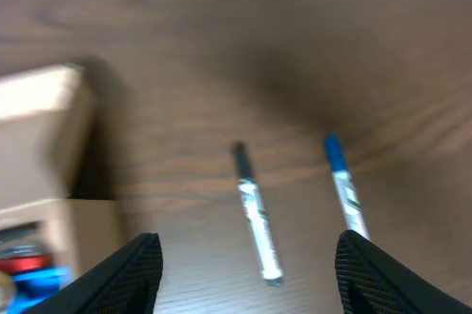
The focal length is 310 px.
the black-capped marker seen at (257, 218) ahead of fingertips along the gripper's axis	17.5 centimeters.
the blue-capped marker seen at (344, 189) offset left or right of the gripper	10.1 centimeters right.
end effector tip to the container seen at (10, 125) distance	32.5 centimeters.
the black-capped marker seen at (257, 218) left-right relation to gripper	Right.
jaw tips to the blue-capped marker seen at (344, 189) forward along the tool axis	20.1 centimeters.
